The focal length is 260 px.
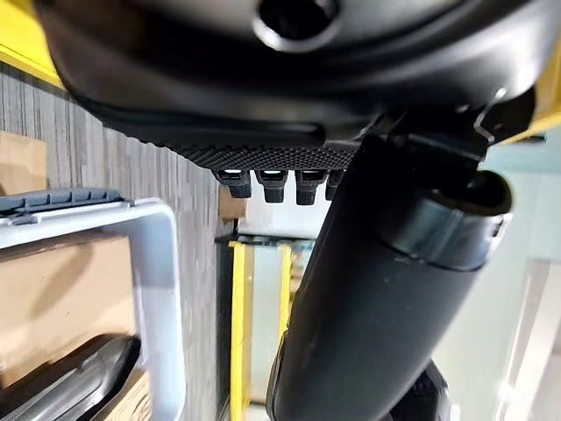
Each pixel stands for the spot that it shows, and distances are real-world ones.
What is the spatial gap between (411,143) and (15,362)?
0.524m

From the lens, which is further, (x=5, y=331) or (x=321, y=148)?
(x=5, y=331)

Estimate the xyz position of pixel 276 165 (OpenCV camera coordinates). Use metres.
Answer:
(-0.006, -0.020, 0.096)

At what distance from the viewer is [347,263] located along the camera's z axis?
6.5cm

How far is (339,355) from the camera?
76mm

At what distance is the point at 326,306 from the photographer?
72 mm

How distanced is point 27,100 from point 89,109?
87.8 cm

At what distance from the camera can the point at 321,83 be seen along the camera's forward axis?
51 mm

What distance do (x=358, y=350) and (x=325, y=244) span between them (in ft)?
0.103

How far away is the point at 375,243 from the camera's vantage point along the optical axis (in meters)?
0.061

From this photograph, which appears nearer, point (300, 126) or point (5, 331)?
point (300, 126)

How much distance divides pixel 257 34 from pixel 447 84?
0.035m

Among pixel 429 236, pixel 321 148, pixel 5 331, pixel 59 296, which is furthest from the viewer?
pixel 59 296

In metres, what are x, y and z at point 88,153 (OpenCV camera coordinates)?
(-0.631, -0.205, 0.819)

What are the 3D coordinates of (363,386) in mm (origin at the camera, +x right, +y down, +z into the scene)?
(21, 49, 79)

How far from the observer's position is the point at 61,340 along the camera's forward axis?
0.407 metres

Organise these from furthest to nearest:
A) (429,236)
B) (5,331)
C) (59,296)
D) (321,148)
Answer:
1. (59,296)
2. (5,331)
3. (321,148)
4. (429,236)

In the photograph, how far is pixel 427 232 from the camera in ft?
0.179

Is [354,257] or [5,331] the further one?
[5,331]

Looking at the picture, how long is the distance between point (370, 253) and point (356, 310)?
1.7cm

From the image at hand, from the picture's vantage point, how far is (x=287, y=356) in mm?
90

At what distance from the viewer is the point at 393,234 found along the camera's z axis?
0.058 m
